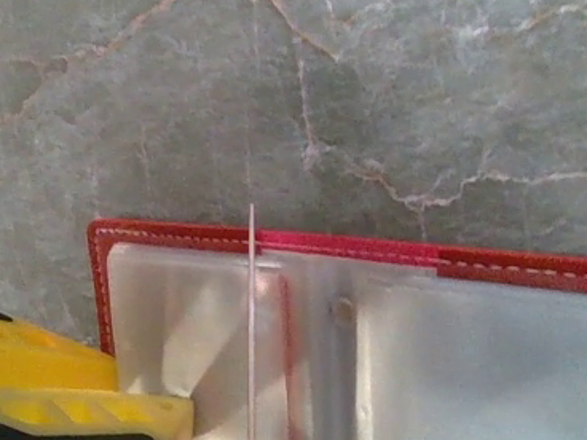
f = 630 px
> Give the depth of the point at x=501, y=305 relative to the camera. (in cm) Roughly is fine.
11
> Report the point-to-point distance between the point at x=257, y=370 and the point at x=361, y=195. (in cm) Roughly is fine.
5
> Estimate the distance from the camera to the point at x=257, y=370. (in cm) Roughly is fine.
14
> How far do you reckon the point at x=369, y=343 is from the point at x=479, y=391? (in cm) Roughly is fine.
2
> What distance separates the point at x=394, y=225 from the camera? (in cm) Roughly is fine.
13
